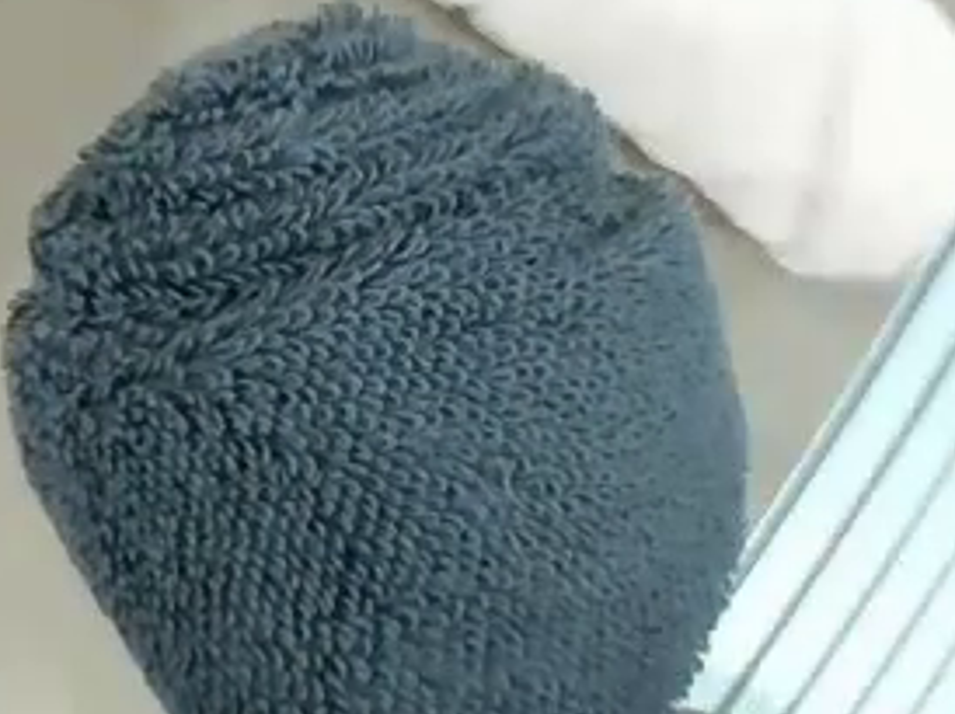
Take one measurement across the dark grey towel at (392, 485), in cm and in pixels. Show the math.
Actual size ≈ 5.8 cm
Edges: (108, 614), (721, 338)
Size in the image = sqrt((721 - 108)^2 + (614 - 338)^2) = 672 px
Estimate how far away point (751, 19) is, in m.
0.274
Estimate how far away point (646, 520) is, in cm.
10.1
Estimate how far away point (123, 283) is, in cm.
10.1
